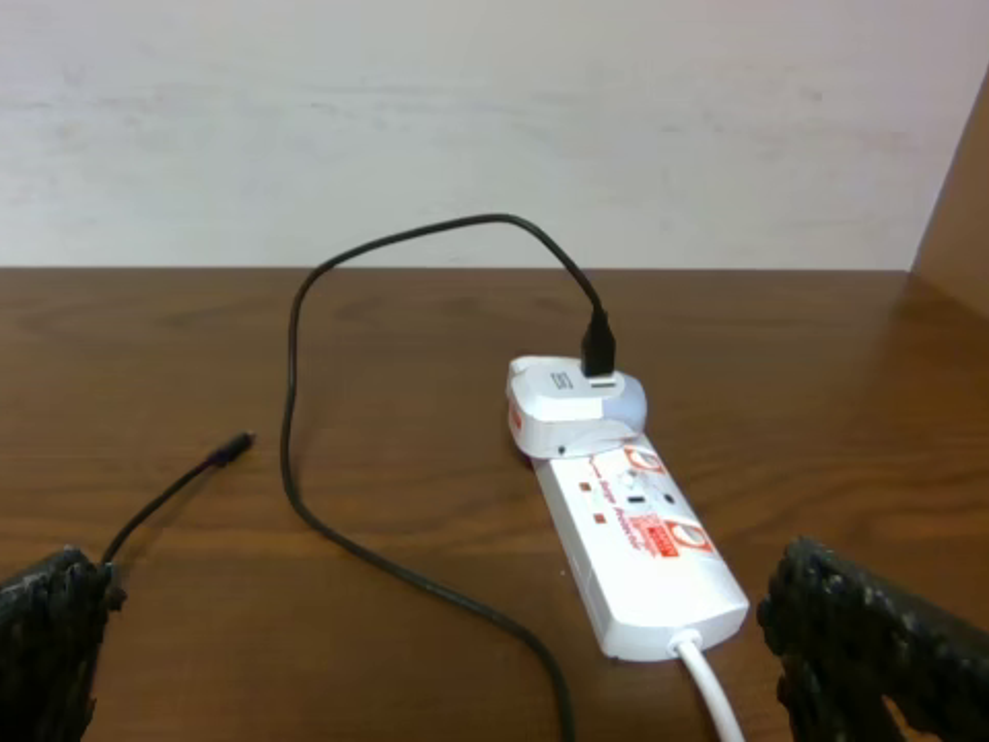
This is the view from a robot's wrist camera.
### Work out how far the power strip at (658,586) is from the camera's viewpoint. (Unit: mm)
Approx. 274 millimetres

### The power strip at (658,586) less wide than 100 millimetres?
Yes

